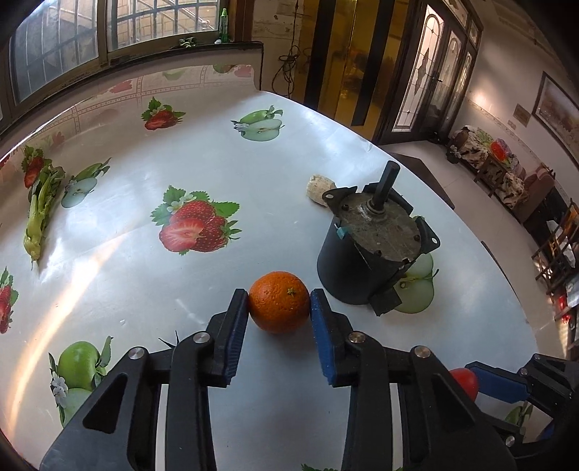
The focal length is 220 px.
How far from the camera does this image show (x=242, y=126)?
0.296 meters

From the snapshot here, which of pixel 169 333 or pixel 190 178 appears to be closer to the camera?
pixel 169 333

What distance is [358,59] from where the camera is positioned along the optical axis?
0.770 meters

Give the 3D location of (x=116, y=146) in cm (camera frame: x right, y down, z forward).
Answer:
(-24.9, -14.0, 25.6)

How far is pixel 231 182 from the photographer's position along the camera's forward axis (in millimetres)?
214

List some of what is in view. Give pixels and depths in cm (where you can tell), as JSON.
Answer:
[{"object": "black motor", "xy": [373, 254], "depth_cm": 10.3}, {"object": "green vegetable stalk", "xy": [40, 217]}, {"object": "orange", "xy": [279, 303], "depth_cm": 11.0}]

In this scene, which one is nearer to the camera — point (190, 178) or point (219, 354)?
point (219, 354)

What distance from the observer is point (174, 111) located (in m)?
0.318

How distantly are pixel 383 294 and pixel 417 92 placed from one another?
273.1 cm

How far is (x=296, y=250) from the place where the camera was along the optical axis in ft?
0.557

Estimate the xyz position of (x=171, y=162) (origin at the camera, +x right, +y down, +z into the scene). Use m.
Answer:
(-0.127, -0.089, 0.232)

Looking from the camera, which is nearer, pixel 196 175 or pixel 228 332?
pixel 228 332

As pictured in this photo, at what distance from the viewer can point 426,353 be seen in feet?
0.199

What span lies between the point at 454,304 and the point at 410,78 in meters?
2.439

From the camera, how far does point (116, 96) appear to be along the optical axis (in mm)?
242

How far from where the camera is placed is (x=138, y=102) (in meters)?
0.278

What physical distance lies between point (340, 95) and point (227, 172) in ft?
3.271

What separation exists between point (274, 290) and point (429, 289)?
0.424 feet
